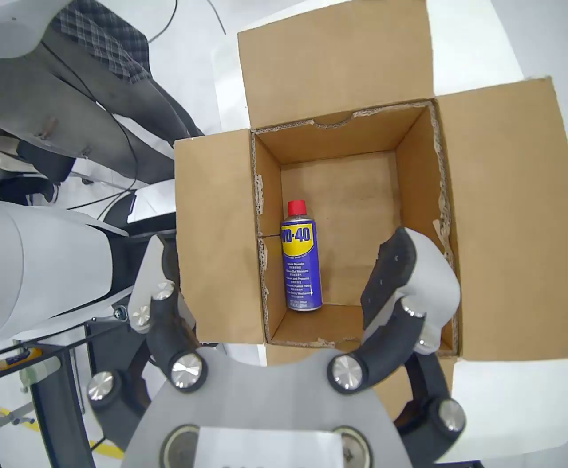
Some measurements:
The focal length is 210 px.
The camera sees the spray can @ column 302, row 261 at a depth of 36 centimeters.
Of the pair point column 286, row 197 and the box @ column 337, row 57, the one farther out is point column 286, row 197.
